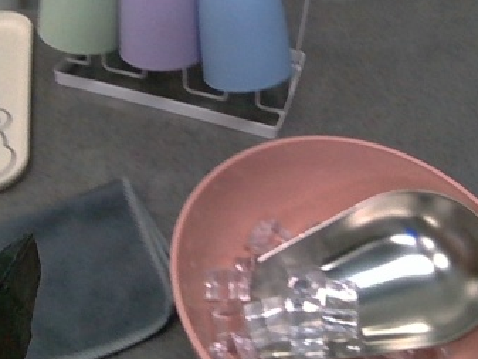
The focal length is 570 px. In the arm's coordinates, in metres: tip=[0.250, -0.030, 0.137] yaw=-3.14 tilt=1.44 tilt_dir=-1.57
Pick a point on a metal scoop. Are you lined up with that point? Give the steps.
Metal scoop: at (399, 264)
Spot straight below the gripper: below the image
Offset right in the image ≈ 0.111 m
Offset up in the image ≈ 0.151 m
Image right, in the arm's axes = (cos(yaw), sin(yaw)) = (cos(-3.14), sin(-3.14)) = (-1.000, -0.002)
Image up, in the arm's axes = (-sin(yaw), cos(yaw)) = (0.002, -1.000)
Move = offset right × image right + offset up × image up = 0.111 × (-1.000, -0.002) + 0.151 × (0.002, -1.000) = (-0.111, -0.151) m
Target = tip + move = (0.250, -0.030) + (-0.111, -0.151) = (0.139, -0.181) m
Length of the move = √((-0.111)² + (-0.151)²) = 0.187 m
Lined up (within 0.02 m)? 0.187 ≥ 0.02, so no
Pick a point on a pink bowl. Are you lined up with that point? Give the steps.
Pink bowl: at (229, 200)
Spot straight below the gripper: below the image
Offset right in the image ≈ 0.009 m
Offset up in the image ≈ 0.198 m
Image right, in the arm's axes = (cos(yaw), sin(yaw)) = (cos(-3.14), sin(-3.14)) = (-1.000, -0.002)
Image up, in the arm's axes = (-sin(yaw), cos(yaw)) = (0.002, -1.000)
Move = offset right × image right + offset up × image up = 0.009 × (-1.000, -0.002) + 0.198 × (0.002, -1.000) = (-0.009, -0.198) m
Target = tip + move = (0.250, -0.030) + (-0.009, -0.198) = (0.241, -0.228) m
Length of the move = √((-0.009)² + (-0.198)²) = 0.198 m
Lined up (within 0.02 m)? 0.198 ≥ 0.02, so no
